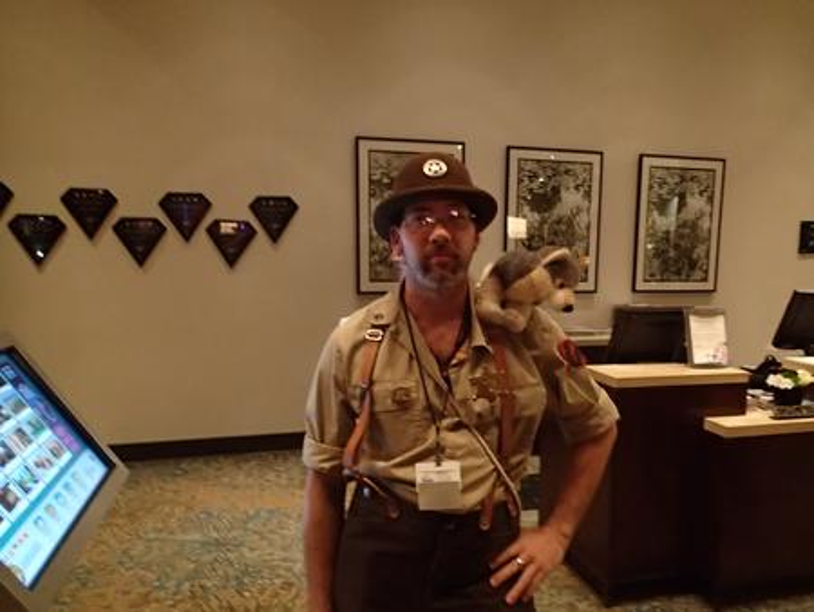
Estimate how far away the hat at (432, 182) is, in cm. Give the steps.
Endpoints: (373, 214), (497, 202)
Actual size: about 27.5 cm
Size in pixels = sqrt((497 - 373)^2 + (214 - 202)^2) = 125 px
Focal length: about 590 px
Depth = focal length * actual size / size in pixels = 590 * 27.5 / 125 = 129.8 cm
